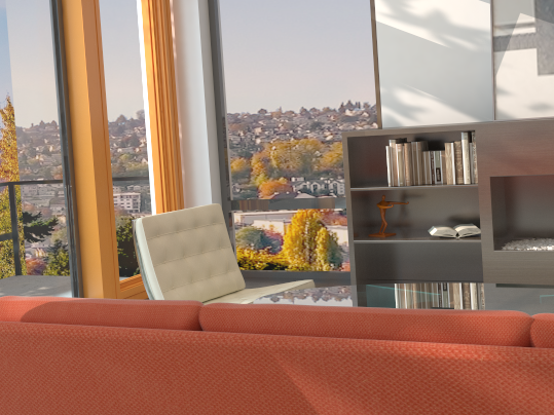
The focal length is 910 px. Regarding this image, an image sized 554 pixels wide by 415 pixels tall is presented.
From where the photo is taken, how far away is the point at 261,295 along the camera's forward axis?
15.3 ft

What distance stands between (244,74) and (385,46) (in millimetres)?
1212

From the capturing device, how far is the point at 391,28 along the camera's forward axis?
6.79 m

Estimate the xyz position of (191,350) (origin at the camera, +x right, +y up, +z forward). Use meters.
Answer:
(-0.20, -0.33, 2.13)

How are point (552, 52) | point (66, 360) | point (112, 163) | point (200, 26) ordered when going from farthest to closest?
point (200, 26) > point (112, 163) > point (552, 52) > point (66, 360)

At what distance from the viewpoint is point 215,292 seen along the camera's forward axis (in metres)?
4.90

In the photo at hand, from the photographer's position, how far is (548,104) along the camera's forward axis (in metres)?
6.10

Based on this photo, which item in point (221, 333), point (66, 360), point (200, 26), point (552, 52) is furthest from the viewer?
point (200, 26)

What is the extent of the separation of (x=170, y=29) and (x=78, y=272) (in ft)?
7.17

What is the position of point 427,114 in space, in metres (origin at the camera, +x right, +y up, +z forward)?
(1.09, 0.68, 6.77)

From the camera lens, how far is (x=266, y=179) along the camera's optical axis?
24.3 feet

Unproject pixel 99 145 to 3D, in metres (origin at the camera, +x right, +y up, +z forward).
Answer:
(-1.24, 0.43, 6.30)

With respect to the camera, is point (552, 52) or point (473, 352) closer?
point (473, 352)

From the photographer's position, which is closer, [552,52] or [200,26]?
[552,52]

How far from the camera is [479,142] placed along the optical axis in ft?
19.6

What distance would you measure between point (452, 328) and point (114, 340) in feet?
2.64

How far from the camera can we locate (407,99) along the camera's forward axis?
6808 mm

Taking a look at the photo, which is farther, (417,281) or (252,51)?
(252,51)

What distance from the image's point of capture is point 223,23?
739 centimetres

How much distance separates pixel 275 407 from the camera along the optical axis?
6.87 ft

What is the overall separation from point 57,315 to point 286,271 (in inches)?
200

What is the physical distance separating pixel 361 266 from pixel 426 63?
1564 mm

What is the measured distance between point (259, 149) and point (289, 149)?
0.26 meters
